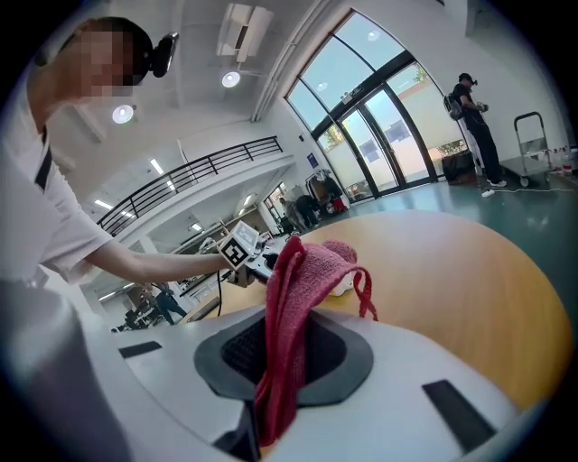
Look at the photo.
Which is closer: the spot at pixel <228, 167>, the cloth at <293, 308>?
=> the cloth at <293, 308>
